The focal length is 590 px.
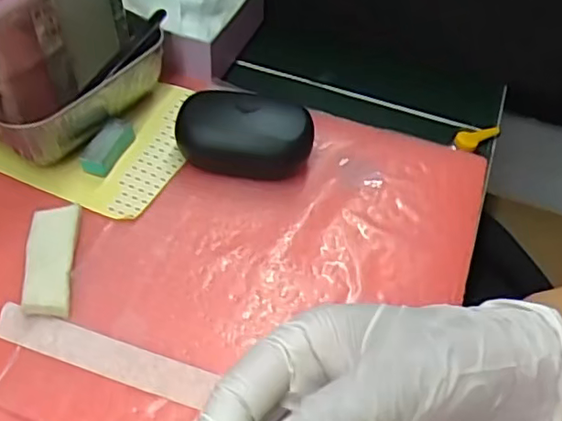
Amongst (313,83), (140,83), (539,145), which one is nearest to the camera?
(140,83)

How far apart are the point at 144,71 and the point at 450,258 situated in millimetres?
227

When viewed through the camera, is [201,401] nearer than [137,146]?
Yes

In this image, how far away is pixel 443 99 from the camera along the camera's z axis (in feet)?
2.075

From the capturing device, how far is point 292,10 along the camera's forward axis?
0.526 meters

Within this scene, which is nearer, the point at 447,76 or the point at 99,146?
the point at 99,146

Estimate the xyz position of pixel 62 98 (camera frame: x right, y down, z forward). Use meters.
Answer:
(-0.135, -0.069, 0.366)

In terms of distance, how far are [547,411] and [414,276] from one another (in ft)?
0.397

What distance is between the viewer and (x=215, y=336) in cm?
30.5

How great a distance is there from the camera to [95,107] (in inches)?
14.09

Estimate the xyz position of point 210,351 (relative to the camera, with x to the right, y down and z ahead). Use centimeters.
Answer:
(-3.6, 7.1, 29.9)

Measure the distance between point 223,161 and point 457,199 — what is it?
154mm

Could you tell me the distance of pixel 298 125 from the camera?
362 mm

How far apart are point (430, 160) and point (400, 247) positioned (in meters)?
0.082

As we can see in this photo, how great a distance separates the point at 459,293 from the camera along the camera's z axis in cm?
33.7

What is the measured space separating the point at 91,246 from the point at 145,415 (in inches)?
4.07

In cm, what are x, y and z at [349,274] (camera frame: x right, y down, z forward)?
(3.9, 3.6, 33.7)

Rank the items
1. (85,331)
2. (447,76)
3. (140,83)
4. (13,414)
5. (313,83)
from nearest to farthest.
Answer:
1. (13,414)
2. (85,331)
3. (140,83)
4. (313,83)
5. (447,76)

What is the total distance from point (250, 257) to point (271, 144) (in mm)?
72

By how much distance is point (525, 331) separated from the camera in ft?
0.728

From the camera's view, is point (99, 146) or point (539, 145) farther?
point (539, 145)

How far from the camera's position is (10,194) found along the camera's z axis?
35.3 cm

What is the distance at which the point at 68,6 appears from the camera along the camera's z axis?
34.4 centimetres
